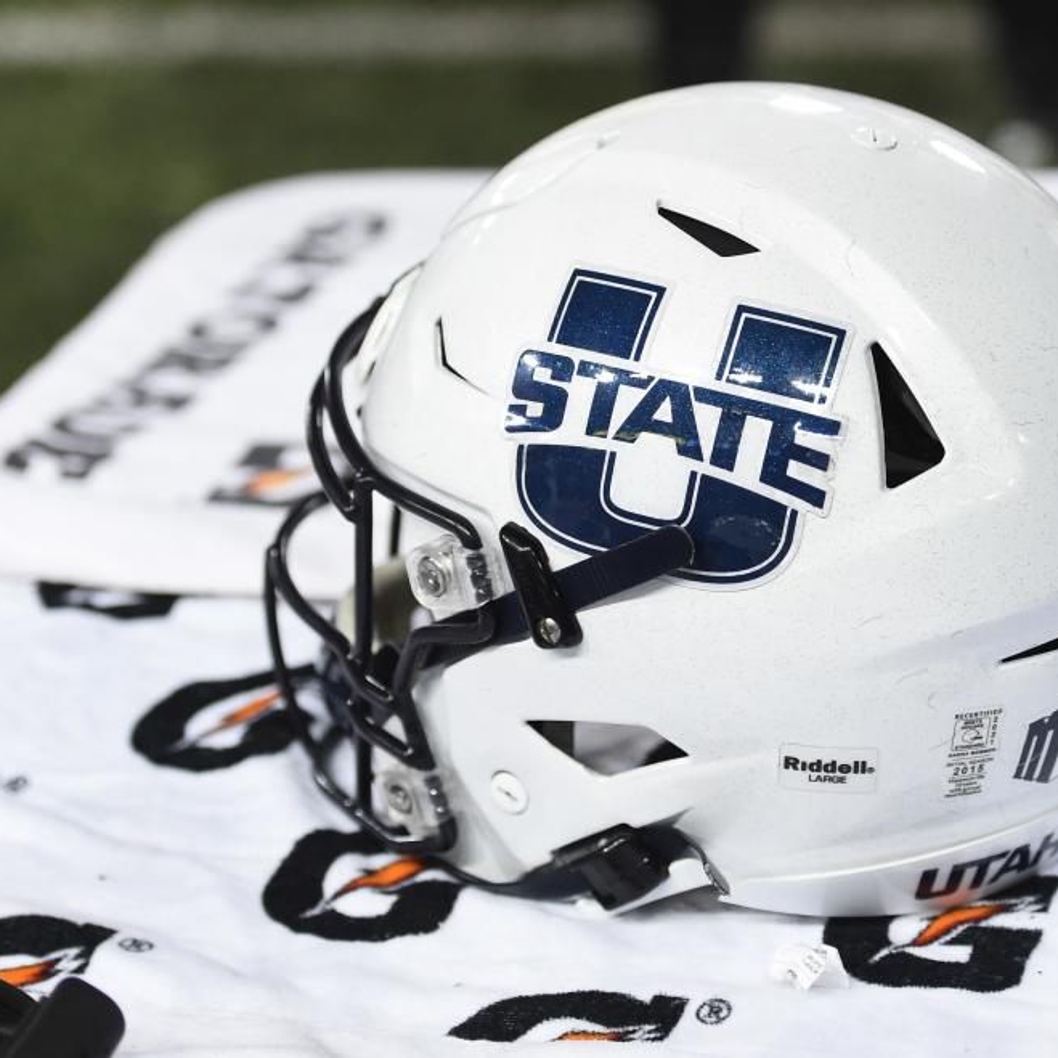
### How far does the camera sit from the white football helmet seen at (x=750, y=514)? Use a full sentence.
The range from the camera to the white football helmet seen at (x=750, y=514) is 97.3cm.

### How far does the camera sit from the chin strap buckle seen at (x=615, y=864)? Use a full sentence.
The range from the camera to the chin strap buckle seen at (x=615, y=864) is 103.3cm.

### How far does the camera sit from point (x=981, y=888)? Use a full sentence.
The range from the camera to point (x=981, y=888) is 106.1cm.

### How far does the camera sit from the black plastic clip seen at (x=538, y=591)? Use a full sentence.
The range from the camera to the black plastic clip seen at (x=538, y=591) is 99.5cm.

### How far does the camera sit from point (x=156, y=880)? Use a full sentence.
The range from the camera to point (x=156, y=880) is 109.4cm.

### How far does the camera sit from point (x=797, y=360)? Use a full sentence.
The range from the camera to point (x=797, y=360) is 97.1cm.

